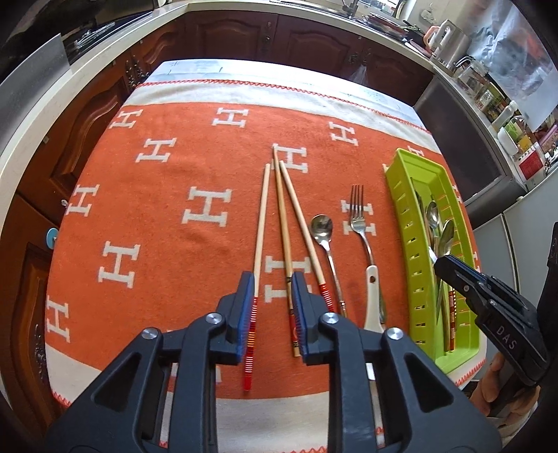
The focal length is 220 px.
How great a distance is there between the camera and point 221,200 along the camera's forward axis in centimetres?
22.5

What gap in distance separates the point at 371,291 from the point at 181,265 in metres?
0.183

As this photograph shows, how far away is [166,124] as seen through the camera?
261mm

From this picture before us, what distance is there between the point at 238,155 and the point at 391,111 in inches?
15.20

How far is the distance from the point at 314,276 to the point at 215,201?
12.9 centimetres

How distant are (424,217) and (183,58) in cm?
96.0

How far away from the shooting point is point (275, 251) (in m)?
0.211

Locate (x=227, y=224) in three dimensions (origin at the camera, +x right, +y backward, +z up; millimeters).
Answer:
(-47, -214, -6)

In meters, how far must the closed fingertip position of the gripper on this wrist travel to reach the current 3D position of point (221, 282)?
0.079

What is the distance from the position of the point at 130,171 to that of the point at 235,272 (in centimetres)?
18.1

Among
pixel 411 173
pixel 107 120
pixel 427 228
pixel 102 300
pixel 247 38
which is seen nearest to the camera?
pixel 102 300

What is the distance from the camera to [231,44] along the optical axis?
63.1cm

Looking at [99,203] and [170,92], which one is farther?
[170,92]

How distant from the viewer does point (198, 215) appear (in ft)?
0.698

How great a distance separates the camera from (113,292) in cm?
16.0

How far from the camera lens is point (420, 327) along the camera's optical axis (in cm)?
17.3

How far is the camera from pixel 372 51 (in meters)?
0.622

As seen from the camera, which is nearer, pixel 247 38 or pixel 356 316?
pixel 356 316

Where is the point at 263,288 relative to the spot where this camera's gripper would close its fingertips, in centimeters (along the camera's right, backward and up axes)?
(-0.9, -6.2, -3.0)

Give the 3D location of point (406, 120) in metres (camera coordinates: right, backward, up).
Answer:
(0.317, -0.400, 0.235)

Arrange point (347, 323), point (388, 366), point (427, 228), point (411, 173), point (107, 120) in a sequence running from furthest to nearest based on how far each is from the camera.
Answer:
point (107, 120) → point (411, 173) → point (427, 228) → point (347, 323) → point (388, 366)

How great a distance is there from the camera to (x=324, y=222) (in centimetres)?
22.1

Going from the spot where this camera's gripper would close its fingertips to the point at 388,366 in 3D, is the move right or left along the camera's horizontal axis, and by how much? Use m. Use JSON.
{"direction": "right", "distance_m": 0.040}

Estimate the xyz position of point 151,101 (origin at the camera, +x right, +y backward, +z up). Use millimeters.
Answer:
(-205, -281, 199)

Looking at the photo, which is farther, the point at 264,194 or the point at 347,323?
the point at 264,194

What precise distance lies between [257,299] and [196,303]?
0.183ft

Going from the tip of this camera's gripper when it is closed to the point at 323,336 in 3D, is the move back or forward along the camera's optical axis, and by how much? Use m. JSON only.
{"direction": "back", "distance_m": 0.058}
